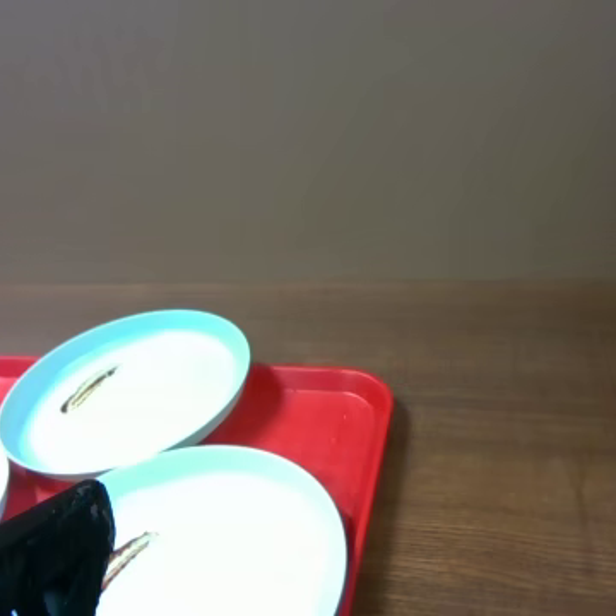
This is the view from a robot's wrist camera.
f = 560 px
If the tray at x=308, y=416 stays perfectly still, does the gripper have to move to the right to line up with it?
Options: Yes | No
No

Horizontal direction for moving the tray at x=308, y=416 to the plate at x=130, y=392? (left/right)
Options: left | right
left

